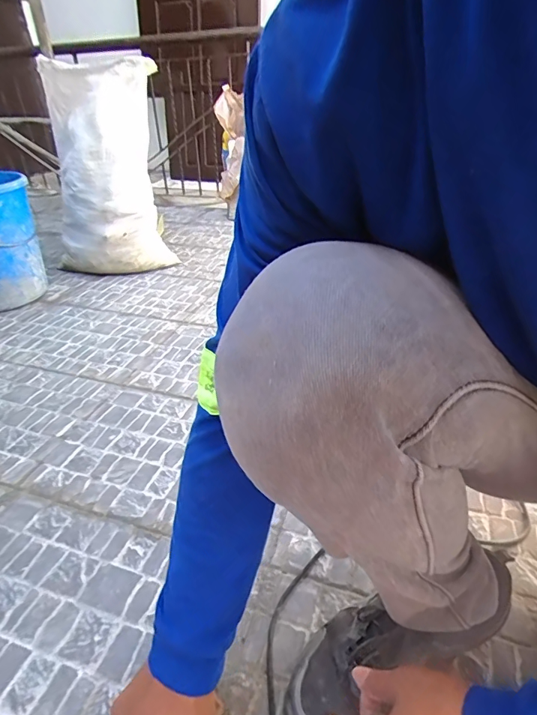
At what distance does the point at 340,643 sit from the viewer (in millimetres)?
450

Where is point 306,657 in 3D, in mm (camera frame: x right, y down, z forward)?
(41, 324, 450)

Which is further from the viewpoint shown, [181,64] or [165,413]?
[181,64]

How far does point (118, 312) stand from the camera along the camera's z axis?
125.3 centimetres

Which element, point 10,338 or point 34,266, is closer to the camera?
point 10,338

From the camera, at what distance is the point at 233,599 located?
13.73 inches

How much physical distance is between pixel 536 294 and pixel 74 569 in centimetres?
64.8

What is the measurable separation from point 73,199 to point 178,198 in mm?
1245

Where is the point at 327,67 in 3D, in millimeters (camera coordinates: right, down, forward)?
(26, -126, 181)

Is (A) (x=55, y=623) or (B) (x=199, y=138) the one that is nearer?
(A) (x=55, y=623)

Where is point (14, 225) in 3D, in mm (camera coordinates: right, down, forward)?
(-687, -358, 1128)

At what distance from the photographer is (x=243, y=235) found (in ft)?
0.91

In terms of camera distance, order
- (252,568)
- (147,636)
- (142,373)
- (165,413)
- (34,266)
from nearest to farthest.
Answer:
(252,568) → (147,636) → (165,413) → (142,373) → (34,266)

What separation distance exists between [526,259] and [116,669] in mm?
581

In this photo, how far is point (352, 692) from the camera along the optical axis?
416 millimetres

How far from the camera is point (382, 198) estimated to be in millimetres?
207

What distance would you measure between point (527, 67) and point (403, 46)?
61 mm

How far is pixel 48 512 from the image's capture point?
0.66m

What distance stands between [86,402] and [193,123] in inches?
80.10

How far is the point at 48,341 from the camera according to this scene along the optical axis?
3.642 feet

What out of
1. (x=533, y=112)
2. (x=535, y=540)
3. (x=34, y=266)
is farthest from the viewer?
(x=34, y=266)

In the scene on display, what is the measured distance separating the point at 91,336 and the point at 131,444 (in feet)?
1.52

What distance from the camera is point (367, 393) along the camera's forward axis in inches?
6.77
